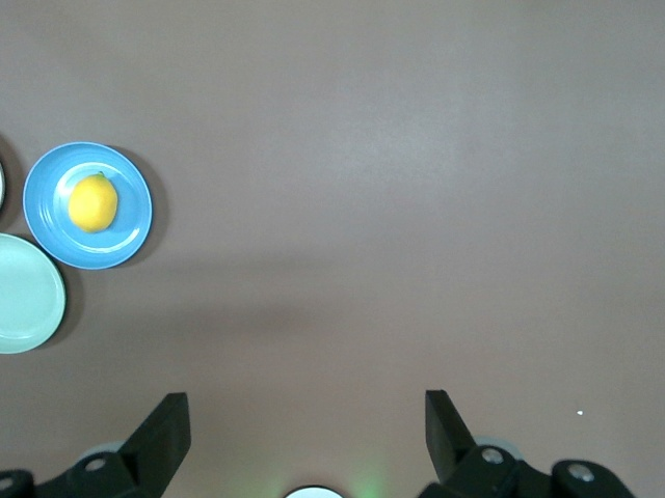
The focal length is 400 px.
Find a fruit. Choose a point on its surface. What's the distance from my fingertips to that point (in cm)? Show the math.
Where the fingertips would meet: at (308, 396), depth ≈ 16.4 cm
Fruit: at (92, 202), depth ≈ 59.4 cm
Forward = object depth - fingertip depth = 59.4 - 16.4 = 43.0 cm
Right of the fingertips ≈ -34.9 cm
Down from the fingertips ≈ -13.1 cm
Straight-line distance = √(forward² + right² + down²) = √(43.0² + (-34.9)² + (-13.1)²) = 56.9 cm
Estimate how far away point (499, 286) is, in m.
0.668
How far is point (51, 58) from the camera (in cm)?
61.8
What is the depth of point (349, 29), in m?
0.610
